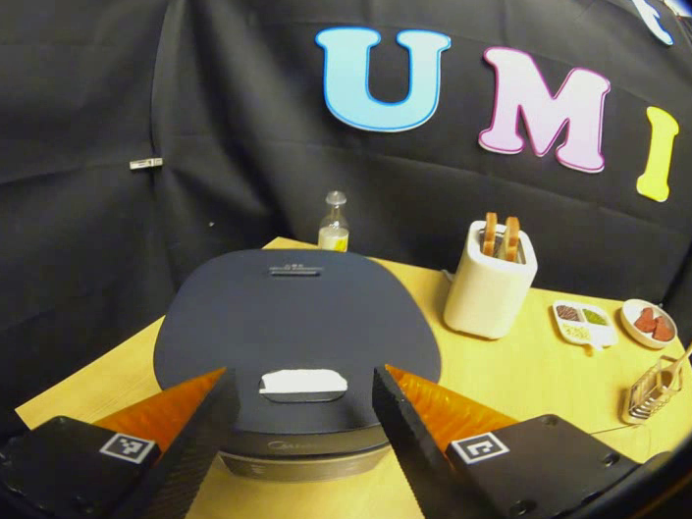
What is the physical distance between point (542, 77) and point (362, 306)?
75.7cm

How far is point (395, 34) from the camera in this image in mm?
566

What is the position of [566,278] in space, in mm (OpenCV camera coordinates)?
(635, 75, 739)

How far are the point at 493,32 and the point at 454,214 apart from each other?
54.1 centimetres

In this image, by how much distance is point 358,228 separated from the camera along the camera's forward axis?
826 millimetres

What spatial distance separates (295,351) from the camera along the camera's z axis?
0.19 meters

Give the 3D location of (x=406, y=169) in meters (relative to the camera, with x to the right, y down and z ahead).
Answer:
(0.152, -0.245, 0.723)

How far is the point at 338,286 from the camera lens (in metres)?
0.26

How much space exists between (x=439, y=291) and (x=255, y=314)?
1.784 ft

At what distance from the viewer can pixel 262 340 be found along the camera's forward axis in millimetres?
199

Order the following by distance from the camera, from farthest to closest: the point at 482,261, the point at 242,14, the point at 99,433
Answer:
the point at 242,14 → the point at 482,261 → the point at 99,433

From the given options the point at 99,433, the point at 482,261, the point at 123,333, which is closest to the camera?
the point at 99,433

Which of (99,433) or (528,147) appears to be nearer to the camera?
(99,433)

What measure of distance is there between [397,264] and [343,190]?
25.7cm

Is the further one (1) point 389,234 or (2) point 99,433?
(1) point 389,234

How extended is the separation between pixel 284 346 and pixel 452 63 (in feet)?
2.47

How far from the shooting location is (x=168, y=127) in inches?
30.23

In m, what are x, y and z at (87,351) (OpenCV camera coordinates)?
(-0.757, 0.344, 0.673)

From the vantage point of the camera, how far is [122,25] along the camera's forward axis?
0.48 m

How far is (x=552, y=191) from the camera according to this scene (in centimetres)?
65.0

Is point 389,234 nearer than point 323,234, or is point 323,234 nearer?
point 323,234

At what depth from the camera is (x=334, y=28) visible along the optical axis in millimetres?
586

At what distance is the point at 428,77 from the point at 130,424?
0.81 meters
